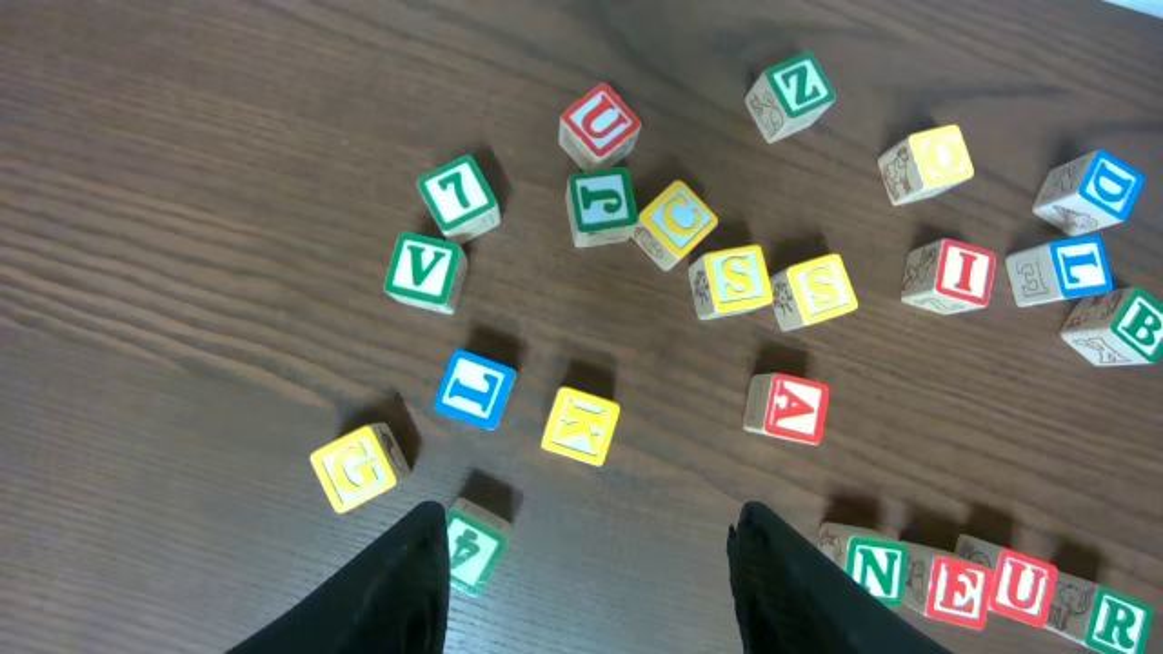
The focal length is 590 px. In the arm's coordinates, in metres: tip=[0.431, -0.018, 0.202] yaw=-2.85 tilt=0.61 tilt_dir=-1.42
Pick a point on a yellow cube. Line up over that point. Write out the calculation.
Yellow cube: at (584, 416)
Going straight down, the gripper lands at: (541, 452)
Error right in the image ~ 0.018 m
Error up in the image ~ 0.018 m
Image right, in the arm's axes = (cos(yaw), sin(yaw)) = (cos(-2.85), sin(-2.85)) = (-0.958, -0.287)
Image up, in the arm's axes = (-sin(yaw), cos(yaw)) = (0.287, -0.958)
Move = error right * image right + error up * image up = 0.018 * (-0.958, -0.287) + 0.018 * (0.287, -0.958) = (-0.012, -0.022) m
Goal = tip + move = (0.431, -0.018) + (-0.012, -0.022) = (0.419, -0.040) m
Distance to move = sqrt((-0.012)**2 + (-0.022)**2) = 0.025 m
Lined up already (within 0.02 m)? 0.025 >= 0.02, so no
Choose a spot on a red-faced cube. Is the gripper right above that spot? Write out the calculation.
Red-faced cube: at (600, 128)
Going straight down, the gripper lands at: (541, 452)
Error right in the image ~ 0.024 m
Error up in the image ~ 0.159 m
Image right, in the arm's axes = (cos(yaw), sin(yaw)) = (cos(-2.85), sin(-2.85)) = (-0.958, -0.287)
Image up, in the arm's axes = (-sin(yaw), cos(yaw)) = (0.287, -0.958)
Move = error right * image right + error up * image up = 0.024 * (-0.958, -0.287) + 0.159 * (0.287, -0.958) = (0.023, -0.159) m
Goal = tip + move = (0.431, -0.018) + (0.023, -0.159) = (0.454, -0.177) m
Distance to move = sqrt(0.023**2 + (-0.159)**2) = 0.161 m
Lined up (within 0.02 m)? 0.161 >= 0.02, so no
